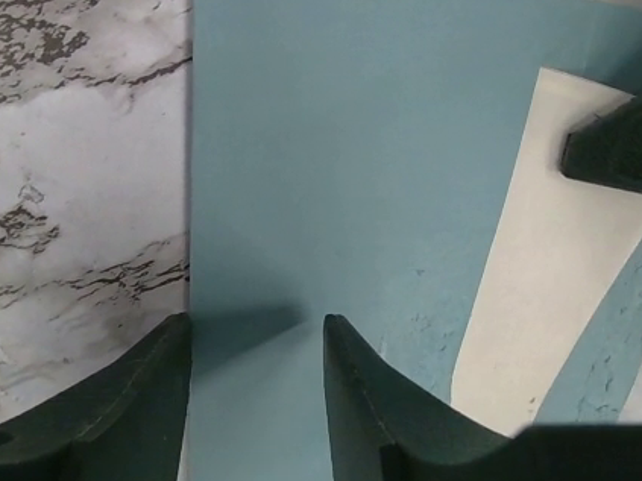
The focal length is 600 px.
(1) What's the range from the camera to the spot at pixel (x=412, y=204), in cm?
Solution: 16.4 centimetres.
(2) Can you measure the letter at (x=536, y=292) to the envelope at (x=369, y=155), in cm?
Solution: 7.8 centimetres.
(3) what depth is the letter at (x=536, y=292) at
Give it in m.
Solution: 0.193 metres.
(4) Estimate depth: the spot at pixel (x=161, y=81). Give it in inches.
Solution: 5.1 inches.
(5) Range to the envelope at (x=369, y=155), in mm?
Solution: 154 millimetres.
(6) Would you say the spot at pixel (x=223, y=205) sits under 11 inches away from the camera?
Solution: Yes.
